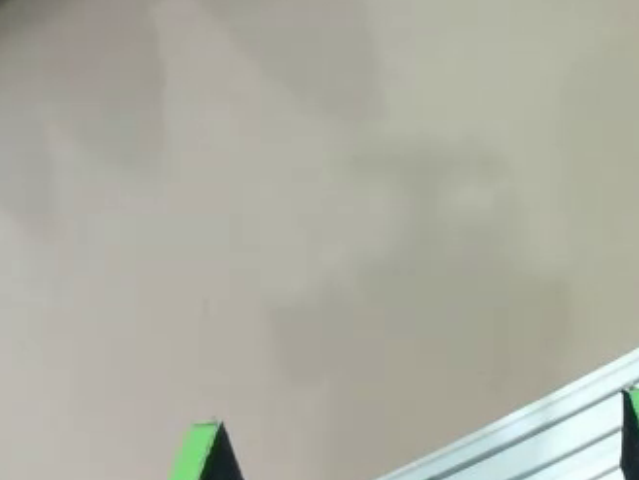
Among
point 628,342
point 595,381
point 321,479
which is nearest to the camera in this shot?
point 628,342

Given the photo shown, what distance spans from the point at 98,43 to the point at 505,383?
12.56 inches

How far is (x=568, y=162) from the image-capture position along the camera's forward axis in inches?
14.86

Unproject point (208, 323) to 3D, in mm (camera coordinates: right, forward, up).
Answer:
(-66, 414, -49)

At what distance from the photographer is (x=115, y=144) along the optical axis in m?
0.415

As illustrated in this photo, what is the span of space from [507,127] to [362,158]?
84mm

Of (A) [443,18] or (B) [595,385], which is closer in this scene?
(A) [443,18]

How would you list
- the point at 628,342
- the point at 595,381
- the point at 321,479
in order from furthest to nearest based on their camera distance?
the point at 595,381
the point at 321,479
the point at 628,342

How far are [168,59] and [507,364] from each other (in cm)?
26.8

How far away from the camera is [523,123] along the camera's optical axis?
380 mm

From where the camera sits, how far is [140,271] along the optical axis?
0.418 metres

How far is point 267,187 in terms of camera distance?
15.88 inches

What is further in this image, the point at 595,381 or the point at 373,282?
the point at 595,381

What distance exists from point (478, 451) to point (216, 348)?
24.6 cm

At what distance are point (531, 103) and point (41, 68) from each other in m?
0.302

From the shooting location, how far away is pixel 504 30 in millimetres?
377

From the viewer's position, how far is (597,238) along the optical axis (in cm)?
37.8

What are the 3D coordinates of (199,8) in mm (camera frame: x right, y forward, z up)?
(-74, 402, 136)

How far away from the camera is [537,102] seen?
378mm

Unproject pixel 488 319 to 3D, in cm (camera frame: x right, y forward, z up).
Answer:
(9.5, 39.0, -4.5)

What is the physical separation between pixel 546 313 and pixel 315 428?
151 mm

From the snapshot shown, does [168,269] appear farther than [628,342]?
Yes

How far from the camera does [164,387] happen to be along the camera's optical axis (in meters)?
0.421
